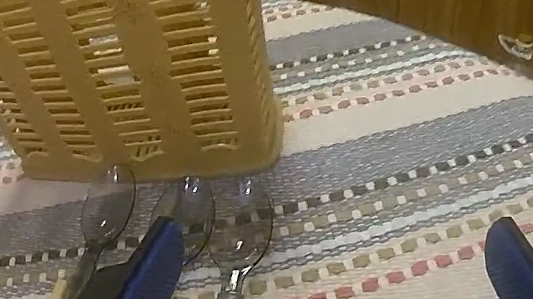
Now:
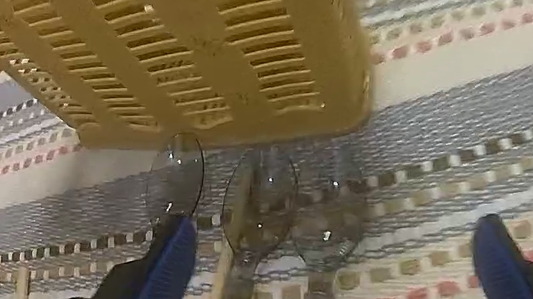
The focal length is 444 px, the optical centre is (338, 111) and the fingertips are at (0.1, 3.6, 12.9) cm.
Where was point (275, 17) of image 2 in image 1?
[209, 57]
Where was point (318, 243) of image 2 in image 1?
[231, 256]
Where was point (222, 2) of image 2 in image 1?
[171, 39]
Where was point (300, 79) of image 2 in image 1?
[223, 117]
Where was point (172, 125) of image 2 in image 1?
[112, 156]
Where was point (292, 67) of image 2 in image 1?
[218, 105]
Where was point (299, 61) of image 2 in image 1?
[224, 99]
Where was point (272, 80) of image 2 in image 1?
[201, 117]
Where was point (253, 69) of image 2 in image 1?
[187, 103]
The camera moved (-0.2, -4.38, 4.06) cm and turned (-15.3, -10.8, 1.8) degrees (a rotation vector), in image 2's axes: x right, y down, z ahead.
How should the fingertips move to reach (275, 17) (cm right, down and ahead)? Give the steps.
Same point in image 1: (209, 57)
Lens distortion: small
With the camera's turn undone = (209, 57) rotated by (15.3, 10.8, -1.8) degrees = (287, -63)
Disparity in y = -63 - 17 = -80 px
Pixels from centre = -63 - 111 = -174 px
Depth = (focal length * move down - pixels from centre * move ahead) / disparity = (444 * (-4.38) - (-174) * 4.06) / (-80) = (-1944.72 - (-706.44)) / (-80) = -1238.28 / (-80) = 15.5 cm
Right of the camera = (x - centre x) * depth / focal length = (275 - 338) * 15.5 / 444 = -2.2 cm
Down from the camera = (y - centre y) * depth / focal length = (17 - 111) * 15.5 / 444 = -3.3 cm
Offset = (right, down, depth) - fingertips = (-2.2, -3.3, 15.5) - (0.1, 3.6, 12.9) = (-2.3, -6.9, 2.6) cm
If I closed now, would that point be between the fingertips? no
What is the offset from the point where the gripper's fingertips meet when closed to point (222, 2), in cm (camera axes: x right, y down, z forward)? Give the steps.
Same point in image 1: (171, 39)
Lens distortion: noticeable, but triangulation still works here
With the camera's turn undone = (171, 39) rotated by (15.3, 10.8, -1.8) degrees = (248, -80)
Disparity in y = -80 - 2 = -82 px
Pixels from centre = -80 - 111 = -191 px
Depth = (focal length * move down - pixels from centre * move ahead) / disparity = (444 * (-4.38) - (-191) * 4.06) / (-82) = (-1944.72 - (-775.46)) / (-82) = -1169.26 / (-82) = 14.3 cm
Right of the camera ≈ -3.9 cm
Down from the camera ≈ -3.7 cm
Offset = (right, down, depth) - fingertips = (-3.9, -3.7, 14.3) - (0.1, 3.6, 12.9) = (-4.0, -7.3, 1.4) cm
If I closed now, would that point be between the fingertips? no
